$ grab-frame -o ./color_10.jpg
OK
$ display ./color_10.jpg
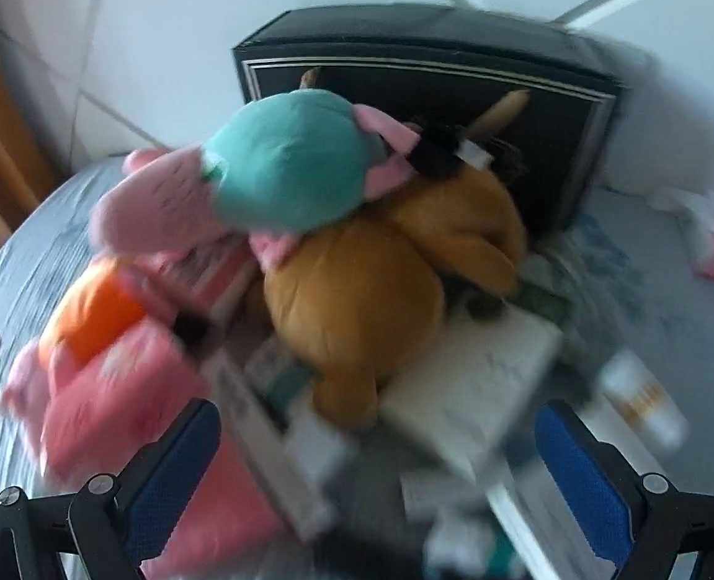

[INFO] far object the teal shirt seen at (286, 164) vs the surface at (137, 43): surface at (137, 43)
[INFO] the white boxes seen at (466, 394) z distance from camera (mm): 188
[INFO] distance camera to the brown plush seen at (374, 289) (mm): 193
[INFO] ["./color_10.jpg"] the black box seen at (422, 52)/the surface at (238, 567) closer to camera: surface at (238, 567)
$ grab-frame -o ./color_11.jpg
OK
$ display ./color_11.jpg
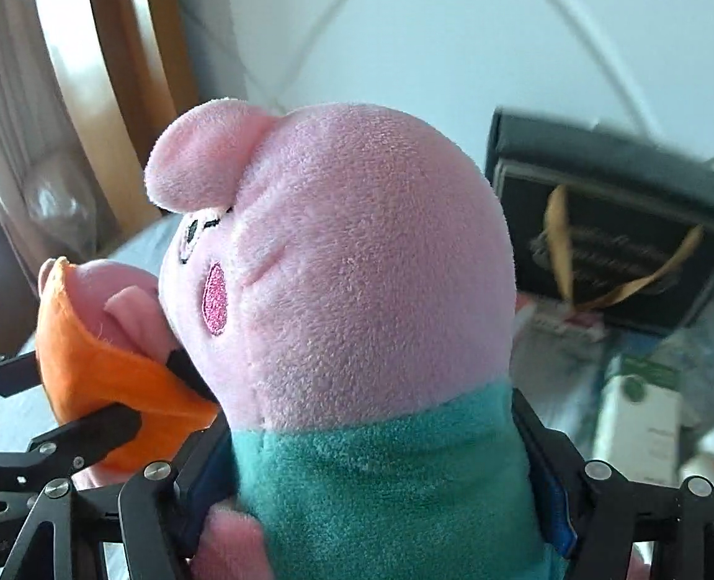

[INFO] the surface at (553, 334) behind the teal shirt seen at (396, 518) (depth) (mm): 306
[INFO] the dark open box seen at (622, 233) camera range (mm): 285
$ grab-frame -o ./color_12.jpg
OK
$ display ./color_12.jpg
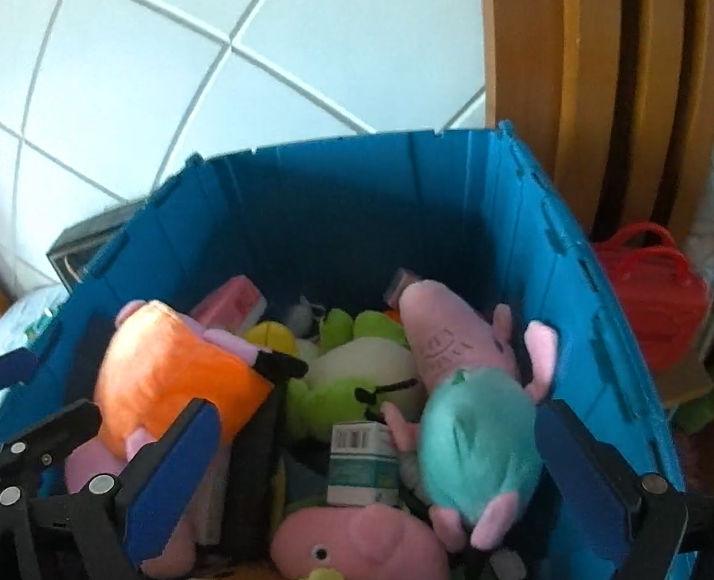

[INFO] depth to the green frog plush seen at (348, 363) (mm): 313
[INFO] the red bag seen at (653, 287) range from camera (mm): 505
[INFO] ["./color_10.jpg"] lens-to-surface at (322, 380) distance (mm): 204
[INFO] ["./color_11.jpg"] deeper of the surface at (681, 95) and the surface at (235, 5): surface at (235, 5)
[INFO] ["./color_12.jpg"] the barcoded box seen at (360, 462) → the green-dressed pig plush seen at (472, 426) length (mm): 80
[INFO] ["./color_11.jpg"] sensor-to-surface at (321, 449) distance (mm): 76
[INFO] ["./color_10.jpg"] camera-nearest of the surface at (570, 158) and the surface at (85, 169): surface at (570, 158)
